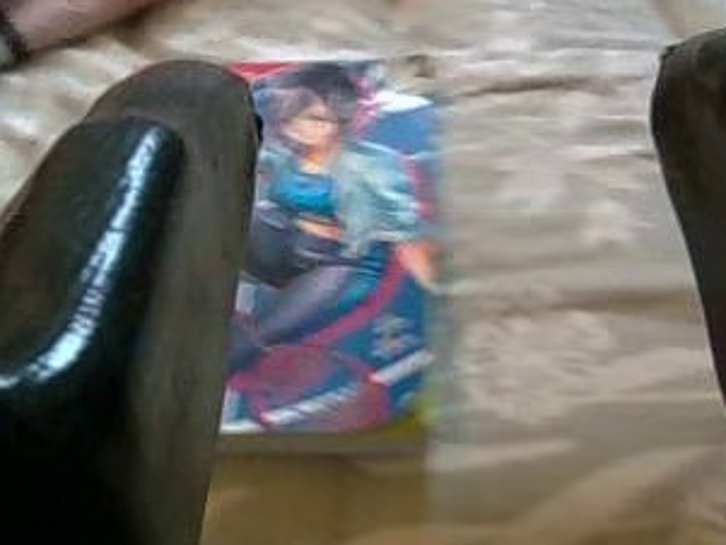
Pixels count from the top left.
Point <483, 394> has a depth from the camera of 35.5 cm.
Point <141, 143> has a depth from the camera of 7.0 cm.
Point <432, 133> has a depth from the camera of 43.4 cm.
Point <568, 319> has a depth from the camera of 37.0 cm.
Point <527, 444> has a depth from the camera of 34.3 cm.
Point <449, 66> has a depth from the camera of 47.6 cm.
